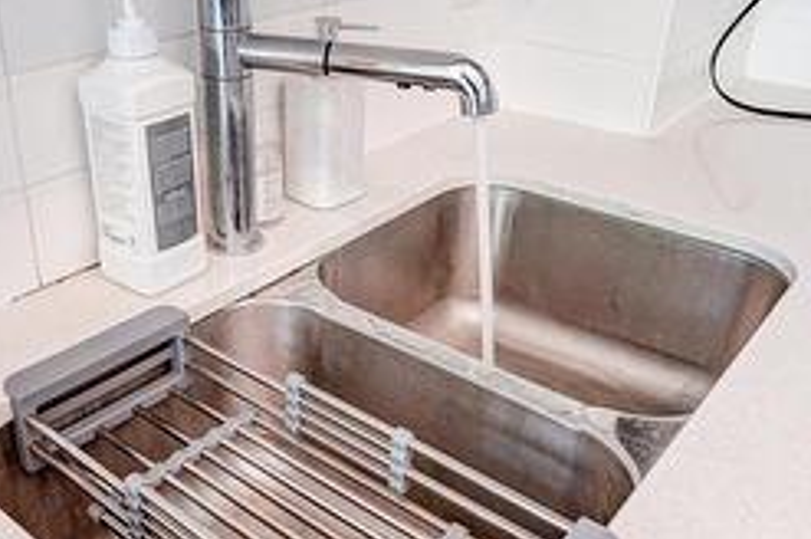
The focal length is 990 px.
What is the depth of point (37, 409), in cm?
68.1
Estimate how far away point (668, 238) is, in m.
0.940
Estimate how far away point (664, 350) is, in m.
0.985
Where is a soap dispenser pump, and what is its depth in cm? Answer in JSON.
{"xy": [142, 152], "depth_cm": 72.3}
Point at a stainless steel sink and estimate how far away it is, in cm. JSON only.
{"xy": [293, 478], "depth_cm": 72.5}
